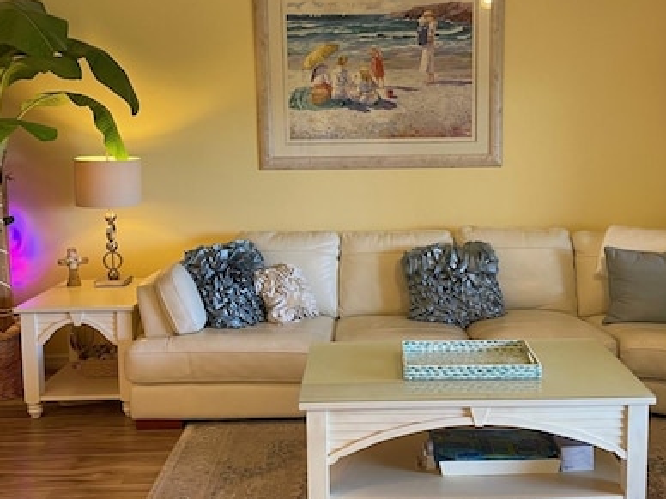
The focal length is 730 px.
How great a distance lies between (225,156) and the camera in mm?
4285

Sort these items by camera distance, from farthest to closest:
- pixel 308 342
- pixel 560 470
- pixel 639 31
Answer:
pixel 639 31 → pixel 308 342 → pixel 560 470

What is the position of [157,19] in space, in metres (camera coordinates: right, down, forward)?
(-0.99, -1.30, 4.16)

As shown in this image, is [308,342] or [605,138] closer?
[308,342]

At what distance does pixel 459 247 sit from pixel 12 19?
7.86 ft

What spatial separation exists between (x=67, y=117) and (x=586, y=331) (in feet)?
10.1

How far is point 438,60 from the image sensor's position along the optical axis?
4.12 m

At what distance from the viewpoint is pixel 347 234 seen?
412 cm

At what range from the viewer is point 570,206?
427cm

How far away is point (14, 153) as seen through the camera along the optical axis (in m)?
4.34

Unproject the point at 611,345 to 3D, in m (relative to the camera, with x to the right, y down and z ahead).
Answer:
(1.32, 0.45, 3.41)

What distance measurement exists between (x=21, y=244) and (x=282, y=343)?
6.22 ft

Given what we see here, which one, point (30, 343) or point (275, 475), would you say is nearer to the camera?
point (275, 475)

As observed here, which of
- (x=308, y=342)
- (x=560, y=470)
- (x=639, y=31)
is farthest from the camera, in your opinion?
(x=639, y=31)

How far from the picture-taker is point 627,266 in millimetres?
3625

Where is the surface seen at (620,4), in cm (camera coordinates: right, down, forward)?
(166, -142, 406)

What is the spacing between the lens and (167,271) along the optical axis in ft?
11.6

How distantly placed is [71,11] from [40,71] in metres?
0.71

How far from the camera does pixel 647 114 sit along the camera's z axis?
4158 mm

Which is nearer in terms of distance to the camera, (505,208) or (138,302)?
(138,302)

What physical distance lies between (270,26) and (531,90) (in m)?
1.55

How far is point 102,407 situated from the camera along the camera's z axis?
12.9 ft

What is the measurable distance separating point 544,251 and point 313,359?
167 centimetres
